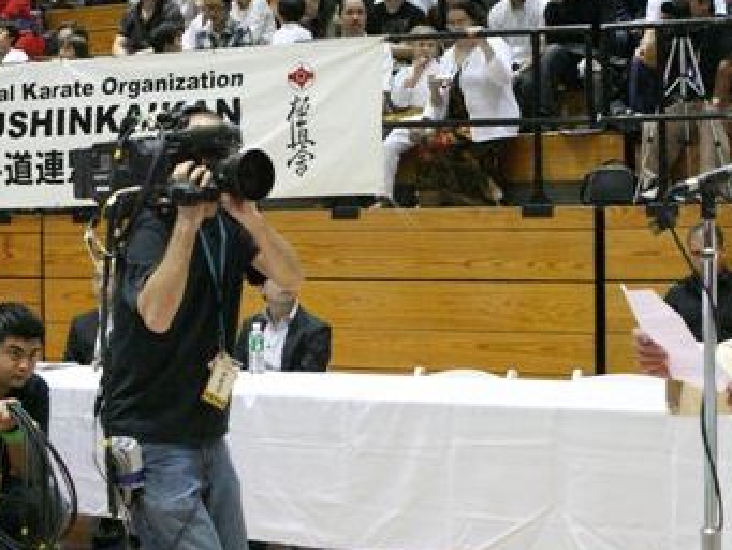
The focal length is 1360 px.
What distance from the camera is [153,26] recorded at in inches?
393

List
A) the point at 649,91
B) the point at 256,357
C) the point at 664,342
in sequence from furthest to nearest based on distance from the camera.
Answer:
1. the point at 649,91
2. the point at 256,357
3. the point at 664,342

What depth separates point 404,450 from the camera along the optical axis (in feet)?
15.7

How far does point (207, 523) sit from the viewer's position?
3.08 metres

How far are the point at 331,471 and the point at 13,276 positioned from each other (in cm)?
396

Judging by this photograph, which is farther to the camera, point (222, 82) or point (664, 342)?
point (222, 82)

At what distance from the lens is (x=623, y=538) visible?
446 cm

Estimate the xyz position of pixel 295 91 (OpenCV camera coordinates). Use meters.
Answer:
(-0.37, -0.96, 7.07)

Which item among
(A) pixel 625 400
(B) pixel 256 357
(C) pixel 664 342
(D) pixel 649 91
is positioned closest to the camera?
(C) pixel 664 342

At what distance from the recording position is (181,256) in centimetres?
297

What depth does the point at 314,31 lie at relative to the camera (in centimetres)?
932

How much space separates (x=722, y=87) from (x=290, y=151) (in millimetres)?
2231

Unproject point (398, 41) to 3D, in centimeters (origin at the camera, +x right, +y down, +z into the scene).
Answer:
(17, -120, 696)

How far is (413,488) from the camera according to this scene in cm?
478

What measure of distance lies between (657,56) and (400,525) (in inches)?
121

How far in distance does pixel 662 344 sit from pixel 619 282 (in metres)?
4.05

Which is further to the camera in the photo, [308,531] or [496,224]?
[496,224]

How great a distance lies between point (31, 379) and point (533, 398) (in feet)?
6.02

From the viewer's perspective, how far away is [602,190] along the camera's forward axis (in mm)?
3318

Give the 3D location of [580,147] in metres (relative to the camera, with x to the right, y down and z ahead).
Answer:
(1.20, -0.71, 7.54)

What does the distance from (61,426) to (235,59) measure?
8.31 feet

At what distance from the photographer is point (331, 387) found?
504 centimetres
